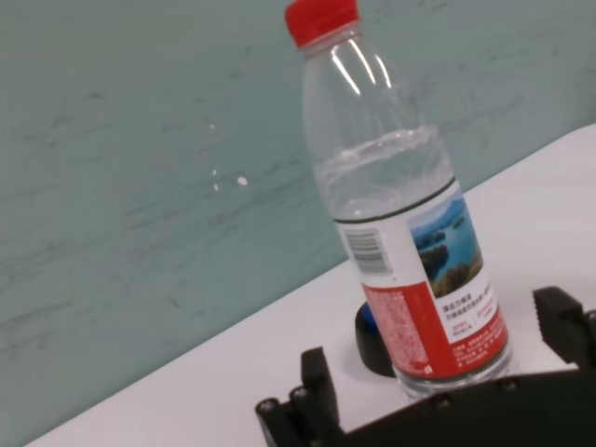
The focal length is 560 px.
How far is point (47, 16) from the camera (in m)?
0.45
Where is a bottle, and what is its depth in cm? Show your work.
Location: (389, 188)
Endpoints: (330, 214), (451, 167)
Span in the image = √((451 - 330)² + (214 - 167)²) = 130 px
Actual span ≈ 6.1 cm
Distance from the camera = focal length × actual span / span in the image = 560 × 6.1 / 130 = 26.3 cm
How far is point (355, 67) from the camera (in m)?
0.25
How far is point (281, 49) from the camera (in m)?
0.54
